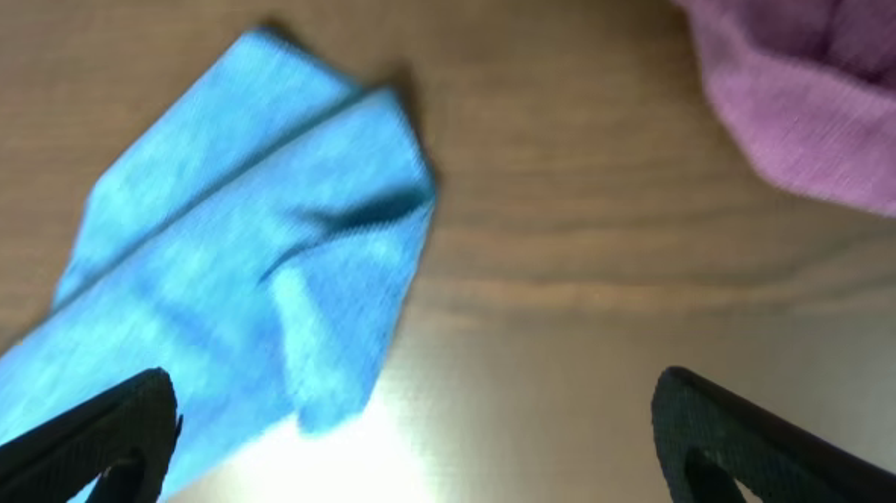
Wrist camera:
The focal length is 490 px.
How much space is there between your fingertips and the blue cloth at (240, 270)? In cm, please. Looks like 18 cm.
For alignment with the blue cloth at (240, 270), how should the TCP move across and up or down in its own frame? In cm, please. It's 9 cm left and 5 cm down in the gripper's frame.
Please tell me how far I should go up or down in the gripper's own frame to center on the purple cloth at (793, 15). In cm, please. It's 7 cm up.
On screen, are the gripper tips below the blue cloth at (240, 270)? Yes.
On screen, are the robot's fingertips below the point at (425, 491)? No.
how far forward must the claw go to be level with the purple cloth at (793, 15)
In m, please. 0.14 m more.
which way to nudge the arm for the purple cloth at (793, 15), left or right For the purple cloth at (793, 15), it's right.
